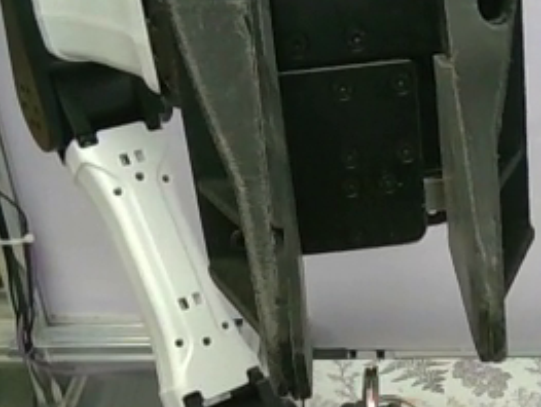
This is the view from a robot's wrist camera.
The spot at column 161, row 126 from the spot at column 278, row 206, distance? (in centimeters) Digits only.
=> 42.7
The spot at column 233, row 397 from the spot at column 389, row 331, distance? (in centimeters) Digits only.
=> 38.3
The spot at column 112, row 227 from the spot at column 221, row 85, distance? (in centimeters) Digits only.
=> 39.6
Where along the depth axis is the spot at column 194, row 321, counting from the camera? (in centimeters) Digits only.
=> 54.7
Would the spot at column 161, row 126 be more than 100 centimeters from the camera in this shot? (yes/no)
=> No
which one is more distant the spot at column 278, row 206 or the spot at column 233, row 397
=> spot at column 233, row 397
